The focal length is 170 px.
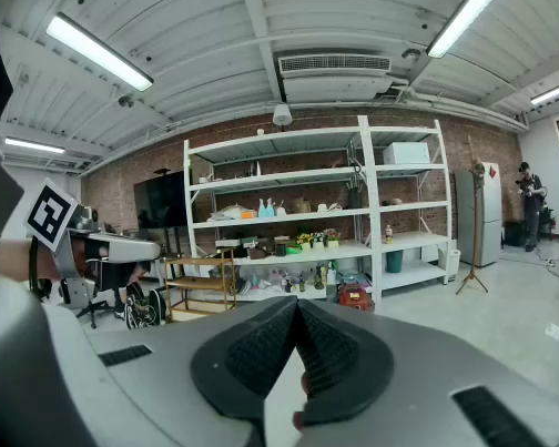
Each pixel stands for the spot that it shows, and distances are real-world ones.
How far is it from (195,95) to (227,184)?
165.0 centimetres

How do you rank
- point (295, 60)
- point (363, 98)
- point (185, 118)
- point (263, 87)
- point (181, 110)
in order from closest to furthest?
point (295, 60)
point (363, 98)
point (263, 87)
point (181, 110)
point (185, 118)

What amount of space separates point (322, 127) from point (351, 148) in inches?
19.78

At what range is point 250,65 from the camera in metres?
1.548

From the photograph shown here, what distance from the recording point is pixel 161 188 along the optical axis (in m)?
2.037

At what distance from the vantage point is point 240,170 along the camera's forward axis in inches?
89.37

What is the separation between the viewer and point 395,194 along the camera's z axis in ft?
6.503

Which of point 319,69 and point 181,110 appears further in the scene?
point 181,110

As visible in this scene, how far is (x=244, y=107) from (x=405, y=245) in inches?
104.76

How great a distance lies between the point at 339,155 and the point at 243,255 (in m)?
1.751

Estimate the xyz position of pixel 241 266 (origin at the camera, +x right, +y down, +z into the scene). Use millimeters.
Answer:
(-511, 574, 2198)

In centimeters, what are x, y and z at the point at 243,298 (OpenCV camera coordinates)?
(-40.4, 82.6, 176.5)

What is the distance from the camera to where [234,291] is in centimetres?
168.7

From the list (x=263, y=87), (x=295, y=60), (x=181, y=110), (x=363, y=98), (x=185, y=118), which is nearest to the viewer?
(x=295, y=60)

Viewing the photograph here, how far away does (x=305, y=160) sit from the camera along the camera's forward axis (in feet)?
6.944

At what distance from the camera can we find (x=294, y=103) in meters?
1.922

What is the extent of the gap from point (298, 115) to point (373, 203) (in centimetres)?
159.3

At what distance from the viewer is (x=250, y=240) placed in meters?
2.092

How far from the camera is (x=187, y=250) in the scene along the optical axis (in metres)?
2.556

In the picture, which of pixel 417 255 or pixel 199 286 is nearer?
pixel 199 286

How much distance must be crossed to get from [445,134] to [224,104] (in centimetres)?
361.6

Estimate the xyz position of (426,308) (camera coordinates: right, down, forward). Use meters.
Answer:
(1.396, 0.862, 1.176)
